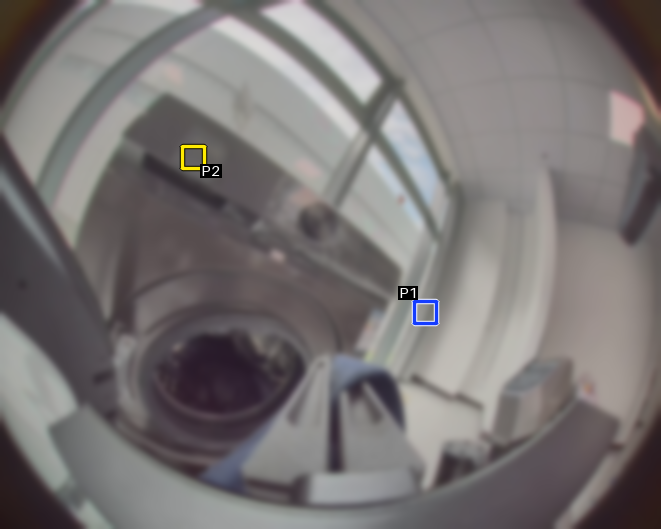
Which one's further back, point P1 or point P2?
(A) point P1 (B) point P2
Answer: A
